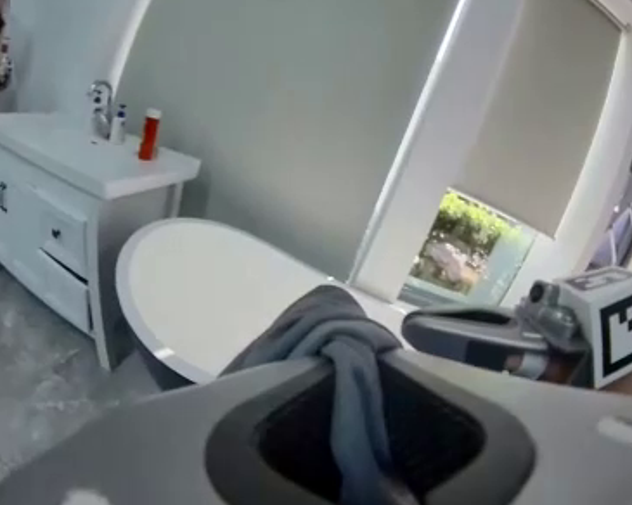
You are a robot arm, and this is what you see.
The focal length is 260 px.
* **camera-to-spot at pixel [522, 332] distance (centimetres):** 14.9
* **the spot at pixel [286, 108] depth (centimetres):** 104.6
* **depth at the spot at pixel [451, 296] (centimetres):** 146.8
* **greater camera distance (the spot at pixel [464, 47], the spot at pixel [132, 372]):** spot at pixel [132, 372]
